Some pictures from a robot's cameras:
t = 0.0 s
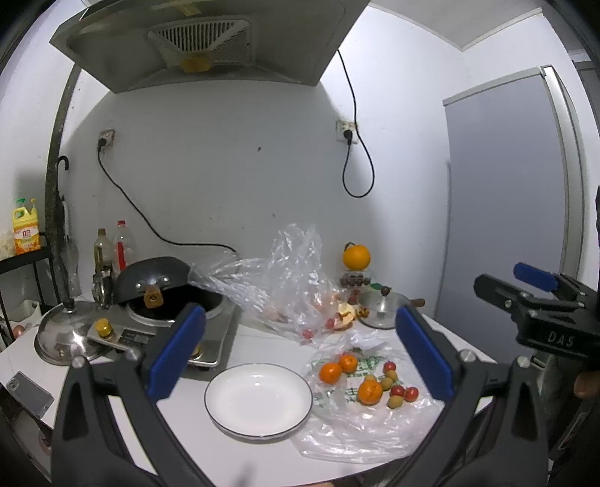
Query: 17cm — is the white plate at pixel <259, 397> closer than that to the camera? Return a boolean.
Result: False
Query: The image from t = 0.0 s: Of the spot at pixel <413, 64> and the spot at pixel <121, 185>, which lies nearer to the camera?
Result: The spot at pixel <121, 185>
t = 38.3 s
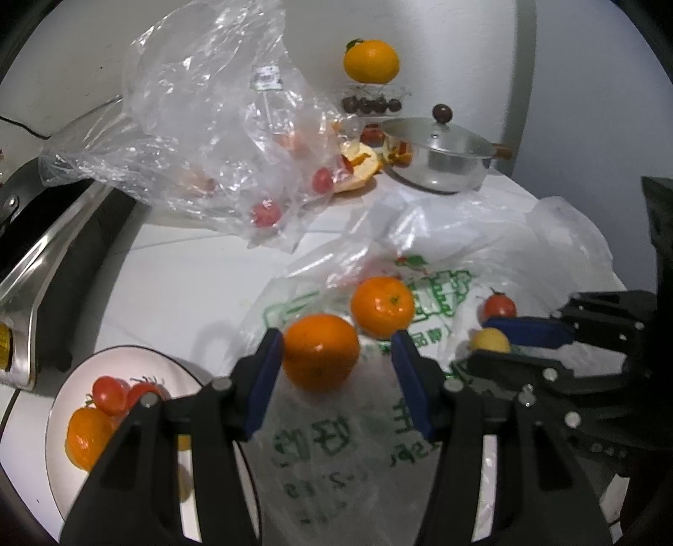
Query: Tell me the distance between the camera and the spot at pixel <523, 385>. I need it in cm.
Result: 9.0cm
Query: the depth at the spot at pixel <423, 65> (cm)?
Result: 43.5cm
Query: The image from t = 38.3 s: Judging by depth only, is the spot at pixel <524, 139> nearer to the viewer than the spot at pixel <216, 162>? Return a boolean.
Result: False
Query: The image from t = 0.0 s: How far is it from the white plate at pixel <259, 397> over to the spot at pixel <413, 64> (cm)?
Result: 145.5cm
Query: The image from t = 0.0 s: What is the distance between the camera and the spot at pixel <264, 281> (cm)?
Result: 52.0cm
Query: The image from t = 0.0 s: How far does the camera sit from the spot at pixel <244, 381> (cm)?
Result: 36.2cm
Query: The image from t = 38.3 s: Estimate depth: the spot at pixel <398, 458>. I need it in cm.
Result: 11.1cm
